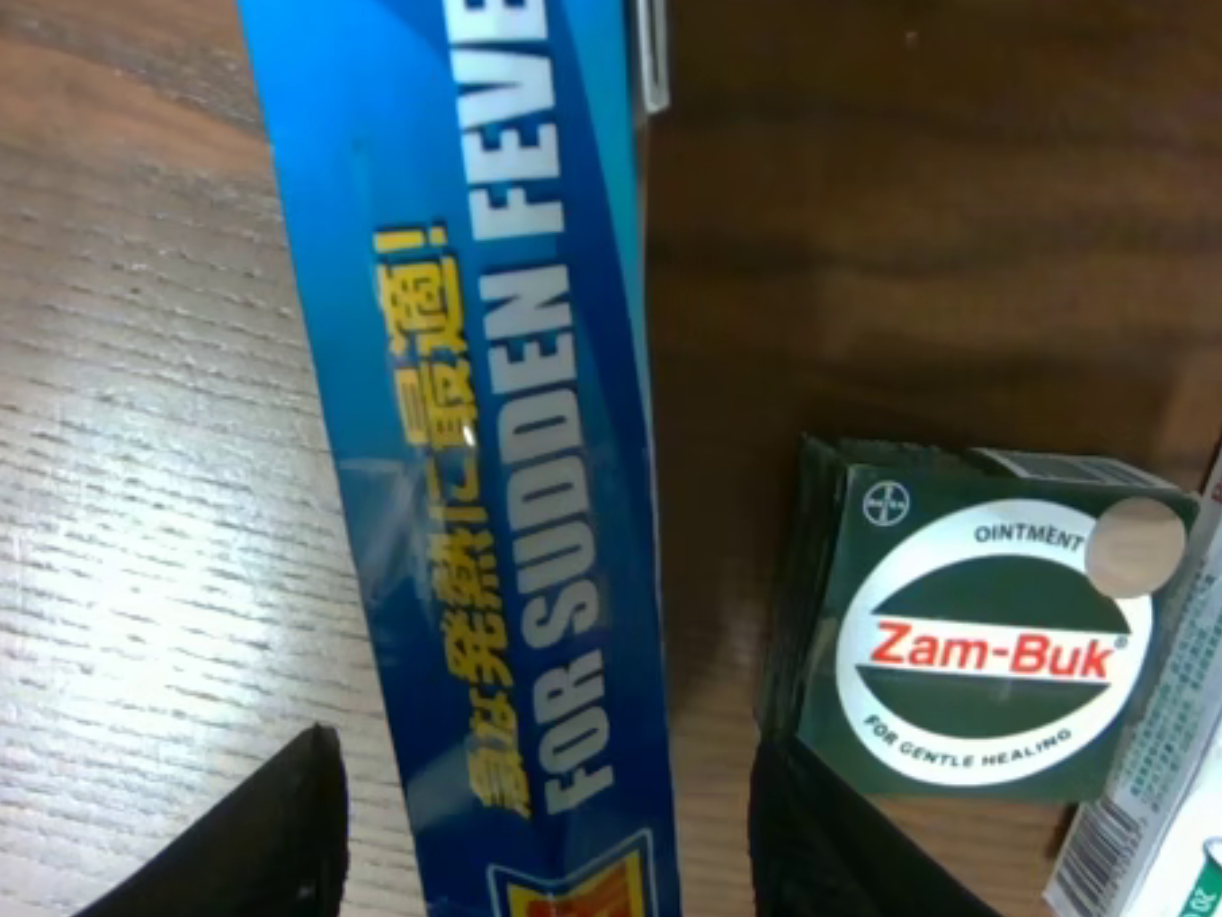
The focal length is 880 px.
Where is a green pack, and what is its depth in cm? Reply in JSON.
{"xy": [983, 559], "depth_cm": 14.7}
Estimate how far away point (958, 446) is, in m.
0.168
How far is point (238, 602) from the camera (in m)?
0.175
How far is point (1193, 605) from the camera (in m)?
0.166
